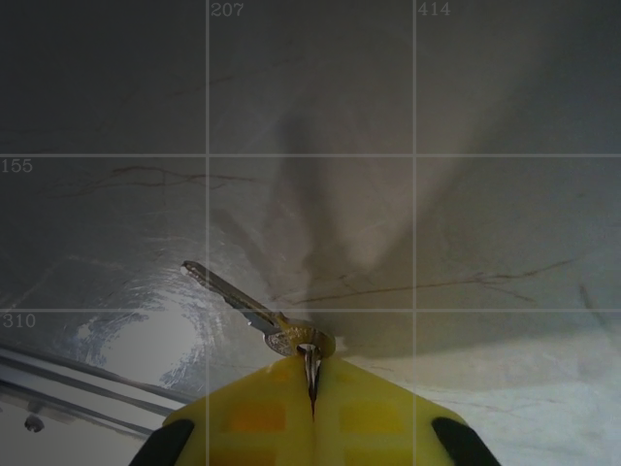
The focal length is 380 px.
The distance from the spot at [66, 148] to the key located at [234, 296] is 47 mm.
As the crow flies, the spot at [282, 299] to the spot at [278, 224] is 21 mm.
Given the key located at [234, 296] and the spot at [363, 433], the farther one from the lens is the key located at [234, 296].
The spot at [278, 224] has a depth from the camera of 72 mm.
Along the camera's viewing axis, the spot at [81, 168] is 79 mm out.
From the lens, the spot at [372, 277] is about 73 mm away.
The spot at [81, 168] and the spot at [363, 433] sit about 74 mm from each other.
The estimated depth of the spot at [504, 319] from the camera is 69 mm.
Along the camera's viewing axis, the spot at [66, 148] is 76 mm out.
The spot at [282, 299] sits 85 mm from the camera.
